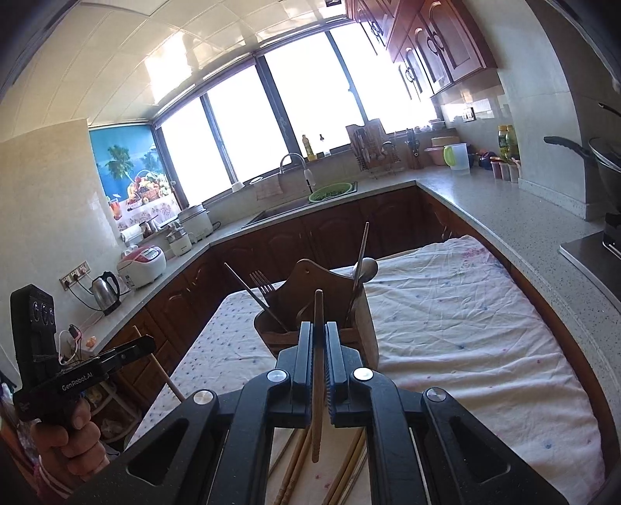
How much more distant from the viewpoint is pixel (278, 181) than pixel (375, 157)? Roughly is fine. Say it as you would aloud.
thirty-seven centimetres
100 centimetres: is pixel (215, 170) farther than that from the camera?
yes
For pixel (153, 175) and pixel (391, 209), whose distance to the camera is larger?
pixel (153, 175)
Checking: how far is pixel (299, 432) from my camera right now? Roughly is fine. Say it as you would aloud.
twenty-eight centimetres
I'd like the distance from the camera to pixel (424, 196). Roughly is fine. Say it as you would aloud.
one hundred twelve centimetres
Quick check: how far is pixel (153, 175) from pixel (391, 209)? Roughly is fine. Say it as you would aloud.
two hundred twenty-three centimetres
Straight-line distance, pixel (299, 432) to pixel (375, 157)? Roughly is fine. Say it as you would aloud.
one hundred sixty-two centimetres
